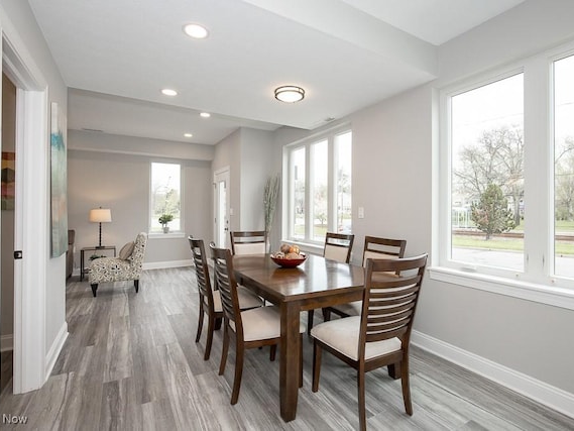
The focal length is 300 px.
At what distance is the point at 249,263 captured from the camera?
9.15ft

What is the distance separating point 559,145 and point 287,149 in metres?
3.82

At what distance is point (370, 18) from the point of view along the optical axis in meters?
2.29

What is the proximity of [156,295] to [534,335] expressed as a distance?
4.53 meters

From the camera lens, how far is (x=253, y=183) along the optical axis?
542cm

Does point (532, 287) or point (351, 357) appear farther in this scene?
point (532, 287)

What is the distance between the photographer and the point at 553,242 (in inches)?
80.4

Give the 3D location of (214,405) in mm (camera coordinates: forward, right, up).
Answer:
(1970, -472, -1236)

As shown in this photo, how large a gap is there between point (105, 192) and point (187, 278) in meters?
2.49

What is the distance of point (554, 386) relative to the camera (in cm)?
193

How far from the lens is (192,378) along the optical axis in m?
2.30

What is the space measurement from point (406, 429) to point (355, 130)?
298 centimetres

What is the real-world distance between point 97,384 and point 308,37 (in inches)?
115

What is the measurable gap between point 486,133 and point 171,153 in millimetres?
5798

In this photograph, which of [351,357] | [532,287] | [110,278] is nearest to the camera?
[351,357]

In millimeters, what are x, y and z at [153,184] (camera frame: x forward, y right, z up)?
(6692, -2928, 692)

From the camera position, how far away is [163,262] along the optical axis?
6711 mm

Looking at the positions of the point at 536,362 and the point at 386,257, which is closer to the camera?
the point at 536,362

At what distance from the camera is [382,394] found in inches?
81.6

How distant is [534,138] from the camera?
210 cm

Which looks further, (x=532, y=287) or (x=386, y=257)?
(x=386, y=257)

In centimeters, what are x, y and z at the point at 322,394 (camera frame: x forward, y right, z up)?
(207, 25, -124)

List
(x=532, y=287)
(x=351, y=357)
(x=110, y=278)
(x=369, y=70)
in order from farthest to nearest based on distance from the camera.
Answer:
(x=110, y=278)
(x=369, y=70)
(x=532, y=287)
(x=351, y=357)
